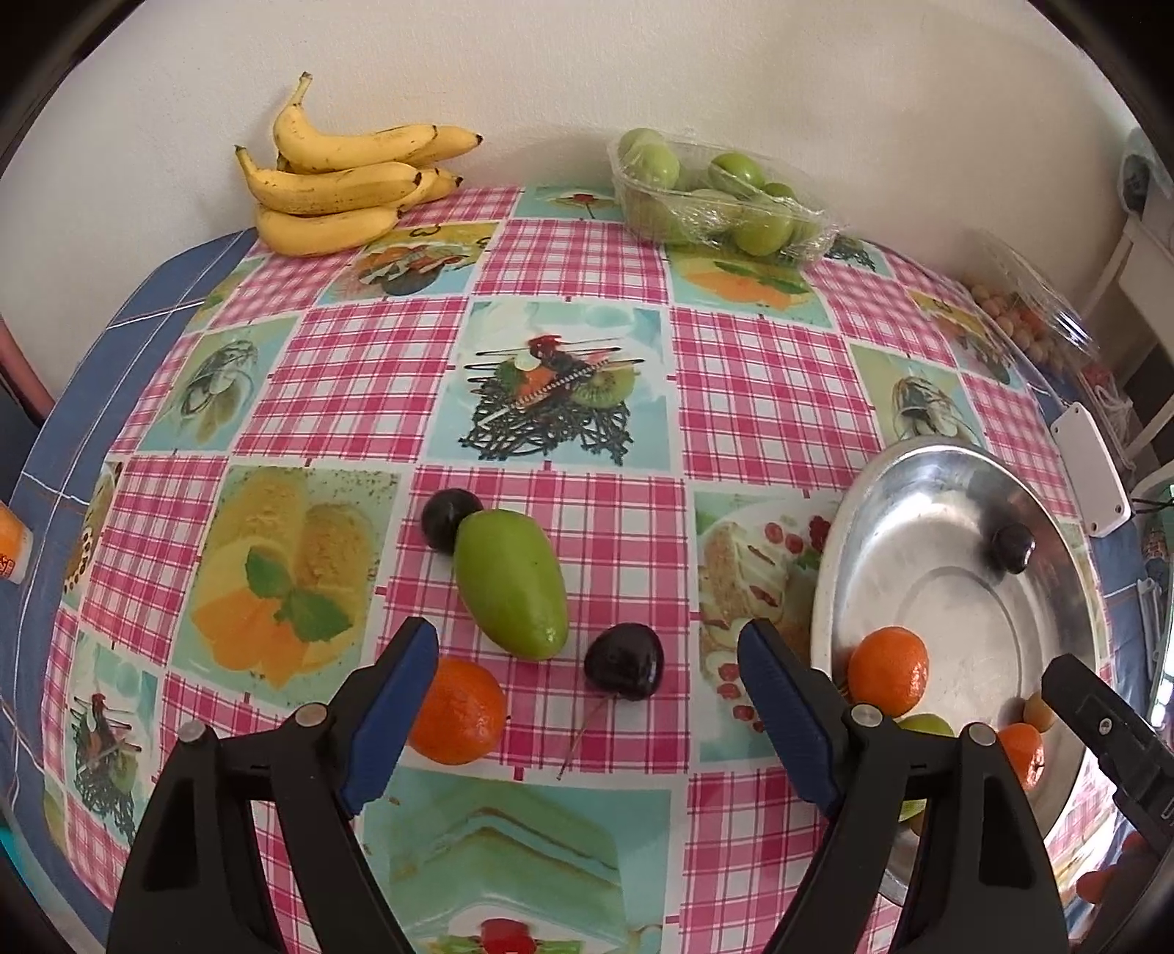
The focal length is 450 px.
In the picture, if the orange seen at (890,664) slid a little to the left, would the sideways gap between the orange seen at (890,664) and the dark cherry seen at (625,657) widen? -> No.
If a cloth were dragged sideways across the view toward the left, which would be the final one it met, the green mango seen at (507,571) or the orange seen at (890,664)? -> The green mango.
